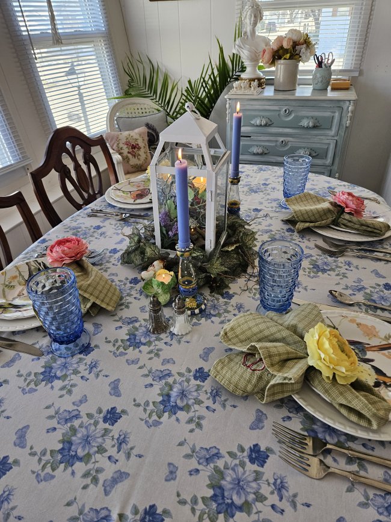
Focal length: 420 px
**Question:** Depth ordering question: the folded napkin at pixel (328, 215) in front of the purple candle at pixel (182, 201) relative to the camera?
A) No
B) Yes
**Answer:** A

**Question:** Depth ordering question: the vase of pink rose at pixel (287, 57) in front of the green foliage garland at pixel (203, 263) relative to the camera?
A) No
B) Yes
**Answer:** A

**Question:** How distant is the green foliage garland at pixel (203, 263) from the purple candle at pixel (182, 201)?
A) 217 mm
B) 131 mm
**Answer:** A

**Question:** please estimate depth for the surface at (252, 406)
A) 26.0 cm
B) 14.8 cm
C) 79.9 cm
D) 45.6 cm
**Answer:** C

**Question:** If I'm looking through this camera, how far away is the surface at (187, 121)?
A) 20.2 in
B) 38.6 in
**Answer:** B

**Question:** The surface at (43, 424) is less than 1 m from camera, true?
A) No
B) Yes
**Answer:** B

